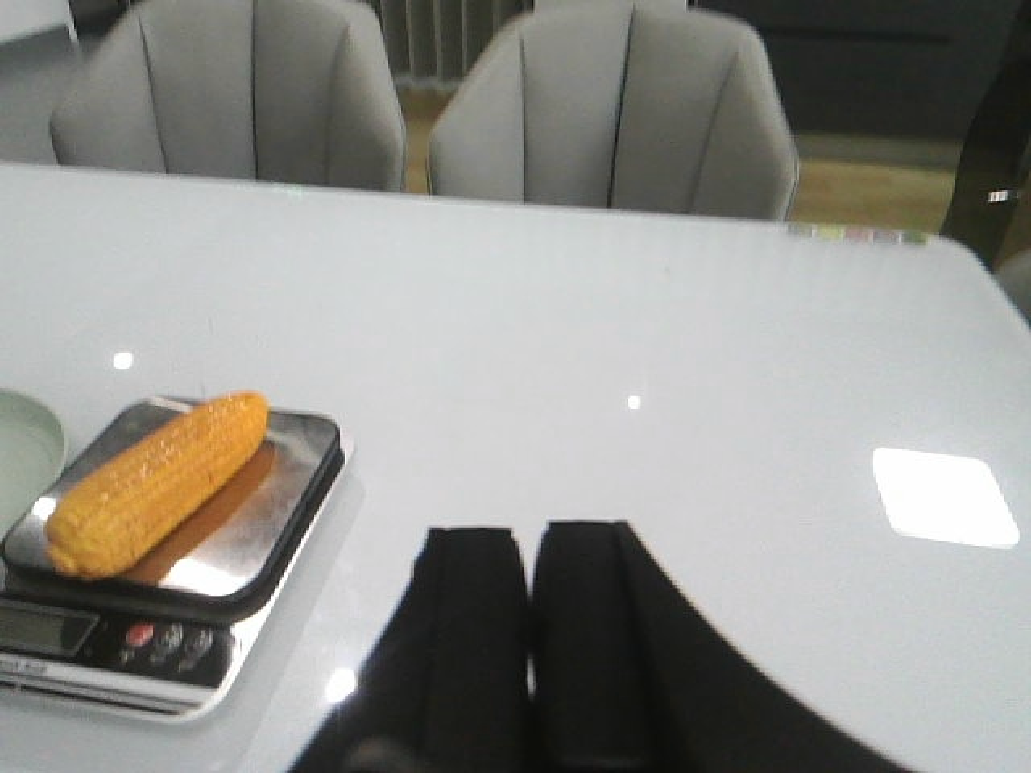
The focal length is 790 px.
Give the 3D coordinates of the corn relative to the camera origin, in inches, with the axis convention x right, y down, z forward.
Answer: (-7.1, 2.6, 14.7)
